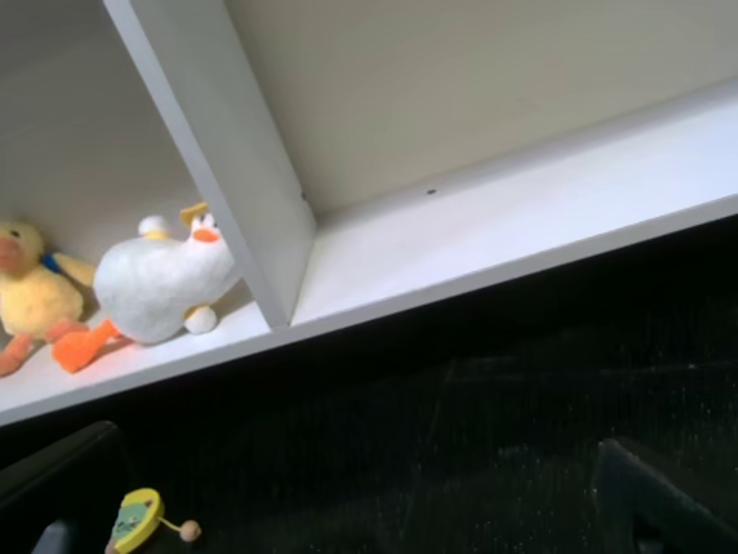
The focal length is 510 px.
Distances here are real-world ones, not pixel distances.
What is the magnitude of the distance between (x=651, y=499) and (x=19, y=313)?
48.2cm

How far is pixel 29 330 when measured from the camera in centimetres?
42.2

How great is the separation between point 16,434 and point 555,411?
53.3cm

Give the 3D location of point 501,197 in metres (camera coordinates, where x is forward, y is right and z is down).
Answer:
(0.383, 0.101, -0.060)

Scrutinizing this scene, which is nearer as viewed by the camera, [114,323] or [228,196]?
[228,196]

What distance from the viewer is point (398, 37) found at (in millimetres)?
421

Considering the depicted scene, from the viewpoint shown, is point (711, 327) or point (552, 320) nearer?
point (711, 327)

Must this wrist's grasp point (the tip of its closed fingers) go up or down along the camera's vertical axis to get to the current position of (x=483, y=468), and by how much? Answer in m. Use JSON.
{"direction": "down", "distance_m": 0.078}

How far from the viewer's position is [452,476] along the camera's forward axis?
291mm

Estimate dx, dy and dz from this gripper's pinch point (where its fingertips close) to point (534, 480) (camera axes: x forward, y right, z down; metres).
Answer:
(0.170, 0.089, 0.078)

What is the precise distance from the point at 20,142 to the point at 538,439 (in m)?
0.46

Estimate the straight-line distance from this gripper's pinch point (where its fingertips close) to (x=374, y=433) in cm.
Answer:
25.2

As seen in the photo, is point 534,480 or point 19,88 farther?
point 19,88

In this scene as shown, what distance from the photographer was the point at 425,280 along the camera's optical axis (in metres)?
0.31

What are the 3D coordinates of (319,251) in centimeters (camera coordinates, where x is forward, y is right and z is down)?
(41.7, -4.1, -2.1)

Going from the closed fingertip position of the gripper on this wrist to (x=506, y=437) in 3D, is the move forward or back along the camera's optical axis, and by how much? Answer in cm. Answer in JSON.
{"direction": "forward", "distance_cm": 20.0}

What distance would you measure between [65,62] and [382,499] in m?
0.40

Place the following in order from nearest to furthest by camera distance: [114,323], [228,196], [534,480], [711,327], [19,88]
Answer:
[534,480] < [228,196] < [711,327] < [114,323] < [19,88]

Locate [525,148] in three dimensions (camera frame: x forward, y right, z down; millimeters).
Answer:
(464, 144, -118)

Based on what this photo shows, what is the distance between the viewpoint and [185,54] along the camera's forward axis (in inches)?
11.24

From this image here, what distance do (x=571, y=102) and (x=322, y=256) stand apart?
26.3cm

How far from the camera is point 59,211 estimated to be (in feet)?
1.47

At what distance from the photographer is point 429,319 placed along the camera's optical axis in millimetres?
426

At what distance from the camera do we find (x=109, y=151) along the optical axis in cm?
42.4

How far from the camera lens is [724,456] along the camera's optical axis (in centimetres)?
24.5

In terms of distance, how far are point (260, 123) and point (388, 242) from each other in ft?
0.45

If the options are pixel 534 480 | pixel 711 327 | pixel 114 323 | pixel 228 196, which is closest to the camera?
pixel 534 480
